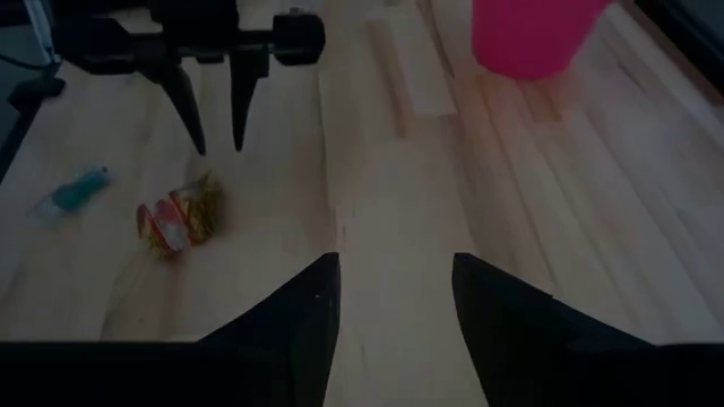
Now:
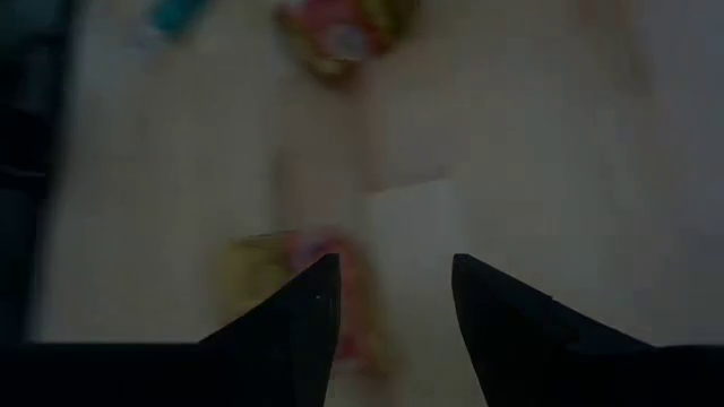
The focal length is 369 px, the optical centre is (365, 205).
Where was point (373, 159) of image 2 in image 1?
[175, 317]
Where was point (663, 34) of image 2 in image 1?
[349, 251]
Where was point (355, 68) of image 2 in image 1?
[180, 253]
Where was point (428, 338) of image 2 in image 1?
out of view
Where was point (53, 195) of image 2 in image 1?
out of view
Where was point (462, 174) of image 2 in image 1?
hidden
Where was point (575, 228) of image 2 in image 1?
hidden
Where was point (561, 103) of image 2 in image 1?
hidden
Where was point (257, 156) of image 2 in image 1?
[101, 309]
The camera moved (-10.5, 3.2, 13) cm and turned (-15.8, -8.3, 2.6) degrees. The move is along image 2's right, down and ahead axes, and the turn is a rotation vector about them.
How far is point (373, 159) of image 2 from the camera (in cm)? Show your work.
Same point in image 1: (175, 317)
Lens distortion: small
Without the rotation = (175, 317) rotated by (15.8, 8.3, -2.6) degrees = (248, 215)
Parallax in x = 248 − 373 = -125 px
Pixels from centre = 248 − 365 = -117 px
Depth = (focal length × move right − pixels from centre × move ahead) / parallax = (369 × (-10.5) − (-117) × 13) / (-125) = (-3874.5 − (-1521)) / (-125) = -2353.5 / (-125) = 18.8 cm
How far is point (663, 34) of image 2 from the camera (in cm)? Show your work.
Same point in image 1: (349, 251)
Lens distortion: small
Without the rotation = (349, 251) rotated by (15.8, 8.3, -2.6) degrees = (403, 148)
Parallax in x = 403 − 663 = -260 px
Pixels from centre = 403 − 365 = 38 px
Depth = (focal length × move right − pixels from centre × move ahead) / parallax = (369 × (-10.5) − 38 × 13) / (-260) = (-3874.5 − 494) / (-260) = -4368.5 / (-260) = 16.8 cm
